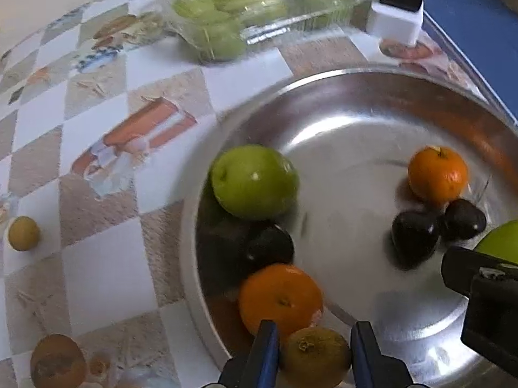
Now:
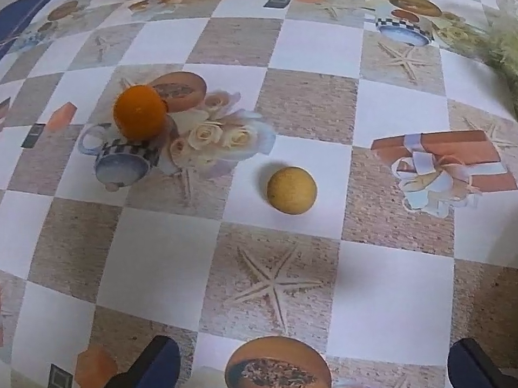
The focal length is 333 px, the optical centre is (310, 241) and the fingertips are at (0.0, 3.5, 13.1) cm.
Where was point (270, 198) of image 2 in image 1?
[15, 246]
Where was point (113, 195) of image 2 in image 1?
out of view
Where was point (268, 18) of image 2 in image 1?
[10, 113]
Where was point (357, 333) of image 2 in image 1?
[88, 312]
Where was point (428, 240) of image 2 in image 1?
[116, 214]
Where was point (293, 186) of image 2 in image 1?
[17, 231]
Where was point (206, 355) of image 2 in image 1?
[20, 370]
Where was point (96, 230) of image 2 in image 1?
out of view
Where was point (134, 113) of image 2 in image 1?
out of view
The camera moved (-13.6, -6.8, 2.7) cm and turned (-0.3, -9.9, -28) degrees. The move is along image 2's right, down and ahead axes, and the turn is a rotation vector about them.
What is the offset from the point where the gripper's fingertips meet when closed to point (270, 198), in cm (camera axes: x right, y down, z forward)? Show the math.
Same point in image 1: (15, 246)
Lens distortion: too large to triangulate
Estimated depth ~ 16.9 cm
Right of the camera = (x - centre x) * depth / focal length = (270 - 310) * 16.9 / 333 = -2.0 cm
Down from the camera = (y - centre y) * depth / focal length = (198 - 241) * 16.9 / 333 = -2.2 cm
Offset = (right, down, depth) - fingertips = (-2.0, -2.2, 16.9) - (0.0, 3.5, 13.1) = (-2.0, -5.7, 3.8) cm
Between the fingers? no
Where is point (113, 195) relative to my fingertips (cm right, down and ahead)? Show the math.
Same point in image 1: out of view, so can't triangulate
Estimated depth ~ 18.1 cm
Right of the camera ~ -12.4 cm
Down from the camera ~ -2.9 cm
Offset = (right, down, depth) - fingertips = (-12.4, -2.9, 18.1) - (0.0, 3.5, 13.1) = (-12.4, -6.4, 5.0) cm
Between the fingers? no
